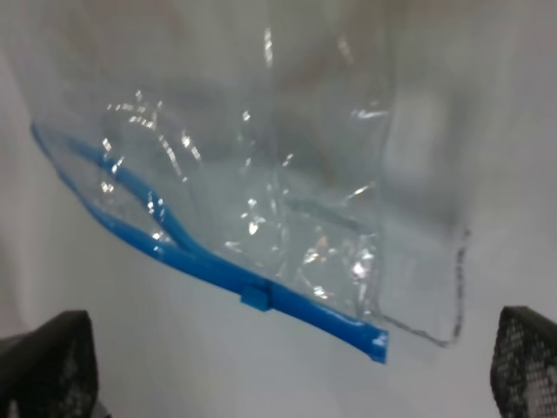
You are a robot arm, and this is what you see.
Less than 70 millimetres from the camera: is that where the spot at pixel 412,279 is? Nope.
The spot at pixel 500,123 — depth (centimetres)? Roughly 15.0 centimetres.
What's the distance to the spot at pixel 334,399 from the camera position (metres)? Roughly 0.209 metres.
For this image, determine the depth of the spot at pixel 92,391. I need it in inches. Roughly 5.0 inches.
